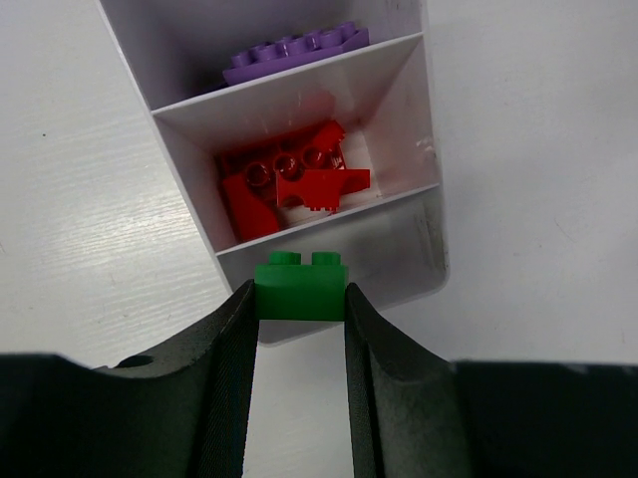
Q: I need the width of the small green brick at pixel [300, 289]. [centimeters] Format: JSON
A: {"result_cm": 1.9}
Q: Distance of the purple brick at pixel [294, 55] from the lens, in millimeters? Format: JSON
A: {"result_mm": 166}
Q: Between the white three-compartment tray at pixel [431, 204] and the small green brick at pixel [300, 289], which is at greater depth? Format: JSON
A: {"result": "white three-compartment tray"}
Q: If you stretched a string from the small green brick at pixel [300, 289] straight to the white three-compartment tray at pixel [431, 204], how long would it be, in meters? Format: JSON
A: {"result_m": 0.069}
